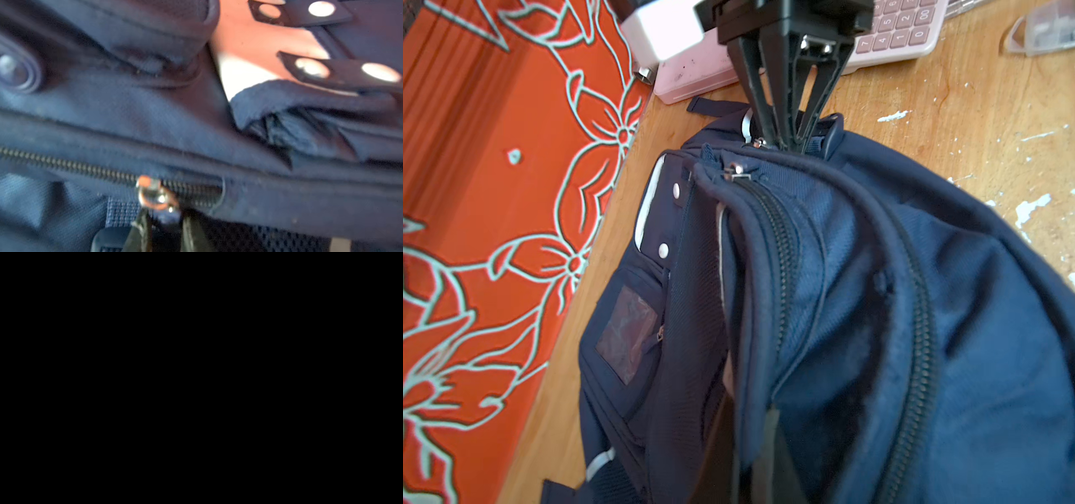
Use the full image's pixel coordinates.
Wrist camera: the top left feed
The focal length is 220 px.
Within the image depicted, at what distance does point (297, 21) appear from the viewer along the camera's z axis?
15.5cm

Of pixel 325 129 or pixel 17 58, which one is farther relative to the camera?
pixel 325 129

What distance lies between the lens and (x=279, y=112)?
0.09 metres

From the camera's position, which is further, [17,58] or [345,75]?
[345,75]

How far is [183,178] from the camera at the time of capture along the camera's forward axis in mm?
78

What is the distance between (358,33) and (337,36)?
1.5 centimetres

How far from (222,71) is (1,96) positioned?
0.08m

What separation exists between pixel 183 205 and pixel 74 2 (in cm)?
6.8

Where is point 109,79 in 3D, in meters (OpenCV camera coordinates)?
(-0.029, -0.014, 0.066)

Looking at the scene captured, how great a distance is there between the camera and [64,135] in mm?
64

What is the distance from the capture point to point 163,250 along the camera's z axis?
0.09 metres

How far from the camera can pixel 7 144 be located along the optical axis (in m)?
0.06

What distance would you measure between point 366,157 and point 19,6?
11.9 centimetres

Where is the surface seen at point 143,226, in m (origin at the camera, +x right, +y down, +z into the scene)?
(-0.021, 0.033, 0.083)

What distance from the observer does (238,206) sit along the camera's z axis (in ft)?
0.28

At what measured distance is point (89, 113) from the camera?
0.214 ft

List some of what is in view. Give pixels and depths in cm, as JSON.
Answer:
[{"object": "metal zipper slider", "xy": [155, 196], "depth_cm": 7.7}]
